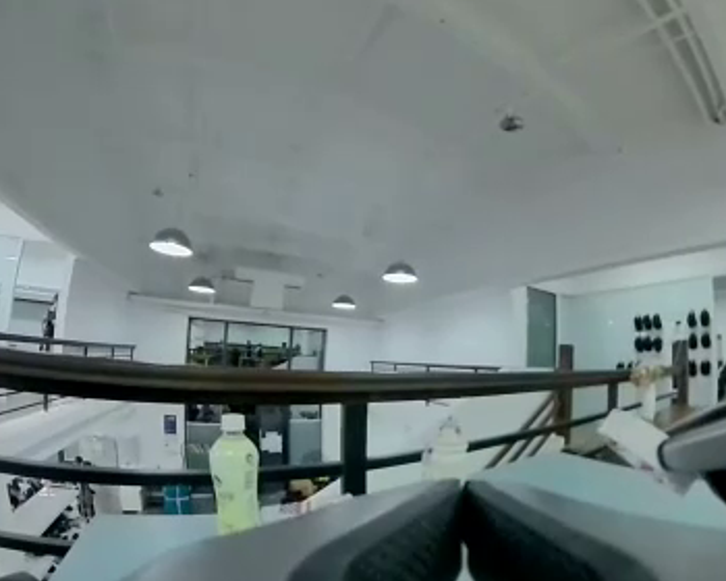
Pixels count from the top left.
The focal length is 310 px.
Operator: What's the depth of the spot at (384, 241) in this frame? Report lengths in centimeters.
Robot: 619.1
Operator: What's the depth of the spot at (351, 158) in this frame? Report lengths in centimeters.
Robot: 412.0
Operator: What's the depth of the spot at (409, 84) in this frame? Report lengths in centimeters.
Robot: 286.0
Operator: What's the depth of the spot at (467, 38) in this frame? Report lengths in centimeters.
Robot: 218.9
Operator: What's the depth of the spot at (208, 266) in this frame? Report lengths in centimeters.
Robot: 681.5
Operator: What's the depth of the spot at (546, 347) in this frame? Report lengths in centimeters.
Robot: 457.6
